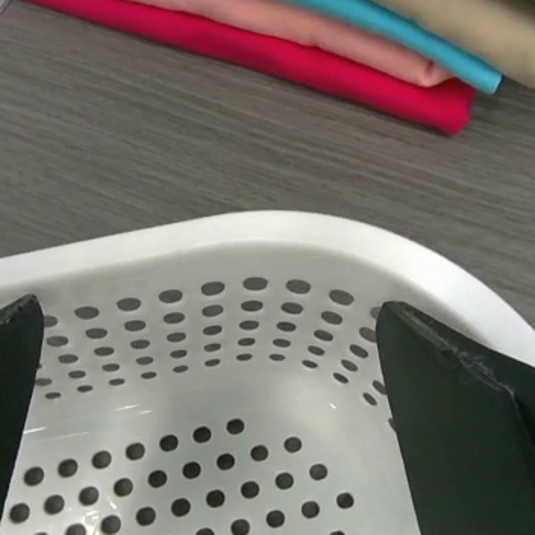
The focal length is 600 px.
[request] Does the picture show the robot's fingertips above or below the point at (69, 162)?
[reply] Below.
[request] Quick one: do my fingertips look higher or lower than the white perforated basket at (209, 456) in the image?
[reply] Higher.
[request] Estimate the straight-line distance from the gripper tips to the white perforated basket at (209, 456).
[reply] 0.08 m.
